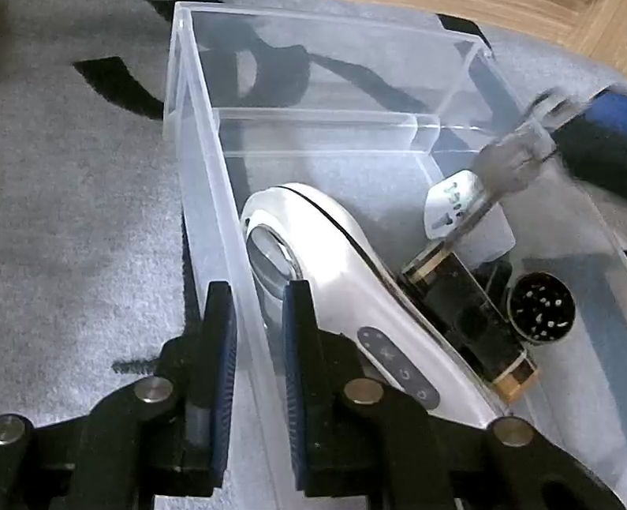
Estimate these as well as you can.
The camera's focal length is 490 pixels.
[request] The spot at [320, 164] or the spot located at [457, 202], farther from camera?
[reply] the spot at [320, 164]
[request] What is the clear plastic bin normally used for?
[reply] Storing or holding items
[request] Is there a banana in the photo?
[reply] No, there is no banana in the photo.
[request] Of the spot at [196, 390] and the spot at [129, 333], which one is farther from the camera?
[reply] the spot at [129, 333]
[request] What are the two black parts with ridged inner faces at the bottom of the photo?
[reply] Gripper jaws
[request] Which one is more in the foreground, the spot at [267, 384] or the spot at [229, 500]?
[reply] the spot at [267, 384]
